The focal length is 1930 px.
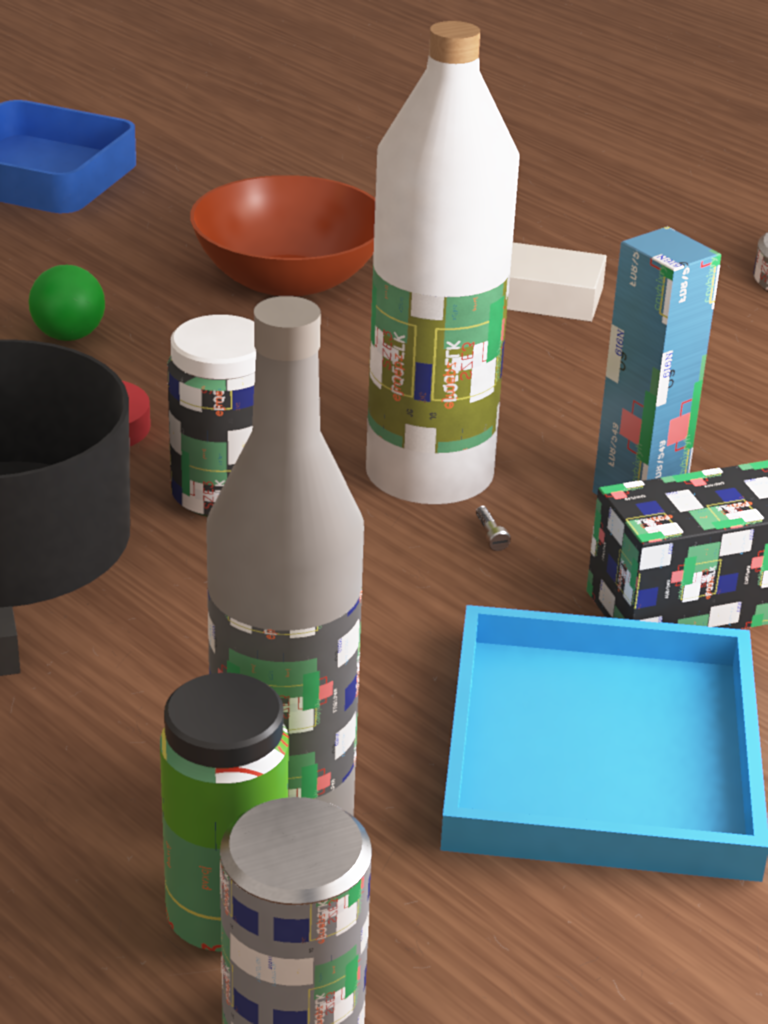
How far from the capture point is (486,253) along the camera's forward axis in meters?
1.196

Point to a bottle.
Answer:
(291, 560)

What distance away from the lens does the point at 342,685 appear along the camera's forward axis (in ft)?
3.140

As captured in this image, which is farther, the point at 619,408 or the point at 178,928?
the point at 619,408

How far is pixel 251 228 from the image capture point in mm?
1588

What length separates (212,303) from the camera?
1.517m

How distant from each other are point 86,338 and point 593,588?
0.477 meters

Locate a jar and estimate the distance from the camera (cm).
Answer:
[214,787], 88.2 cm

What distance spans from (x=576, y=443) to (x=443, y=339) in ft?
0.597

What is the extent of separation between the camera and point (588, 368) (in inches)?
57.14

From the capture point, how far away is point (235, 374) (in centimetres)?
120.5

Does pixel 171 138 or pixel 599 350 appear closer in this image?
pixel 599 350

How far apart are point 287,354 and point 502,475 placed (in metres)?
0.478

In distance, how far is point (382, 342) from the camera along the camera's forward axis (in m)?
1.243

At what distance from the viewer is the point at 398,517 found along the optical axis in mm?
1274

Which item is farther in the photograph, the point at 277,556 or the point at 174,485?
the point at 174,485

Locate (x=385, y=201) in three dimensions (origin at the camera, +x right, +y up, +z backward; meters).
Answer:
(0.001, 0.192, -1.192)

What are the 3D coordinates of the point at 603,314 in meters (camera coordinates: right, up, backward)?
(0.174, 0.156, -1.525)

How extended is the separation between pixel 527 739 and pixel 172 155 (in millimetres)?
852
